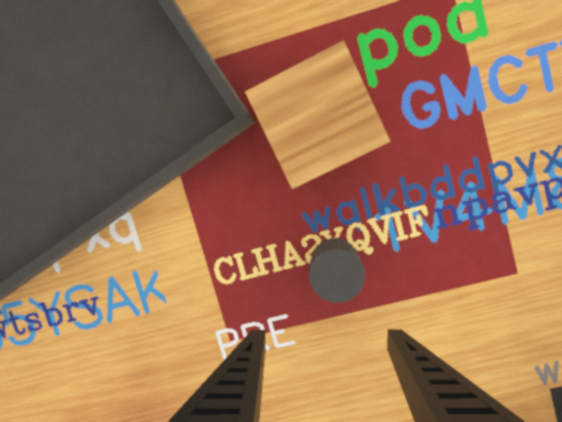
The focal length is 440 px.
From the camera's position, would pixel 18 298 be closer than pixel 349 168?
No

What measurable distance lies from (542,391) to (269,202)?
151 mm

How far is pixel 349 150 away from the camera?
6.16 inches

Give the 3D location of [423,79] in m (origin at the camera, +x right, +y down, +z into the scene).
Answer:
(0.060, -0.056, 0.188)

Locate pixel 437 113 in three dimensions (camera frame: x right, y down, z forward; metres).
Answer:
(0.067, -0.042, 0.189)

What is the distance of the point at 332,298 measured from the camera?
17.8 centimetres

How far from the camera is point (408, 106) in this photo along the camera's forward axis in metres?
0.190

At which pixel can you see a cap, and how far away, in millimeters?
[336, 270], 177 millimeters

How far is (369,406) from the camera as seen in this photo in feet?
0.684

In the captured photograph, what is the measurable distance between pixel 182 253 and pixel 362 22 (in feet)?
0.425

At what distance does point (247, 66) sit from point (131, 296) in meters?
0.120

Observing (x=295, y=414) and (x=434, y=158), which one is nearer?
(x=434, y=158)

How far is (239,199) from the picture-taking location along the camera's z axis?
0.201 meters

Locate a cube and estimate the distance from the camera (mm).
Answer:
[317, 114], 156 mm

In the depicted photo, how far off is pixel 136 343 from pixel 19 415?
0.249 ft

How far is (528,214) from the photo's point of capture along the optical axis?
19.1cm

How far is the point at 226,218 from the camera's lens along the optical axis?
7.98 inches

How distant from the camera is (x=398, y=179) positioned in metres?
0.194
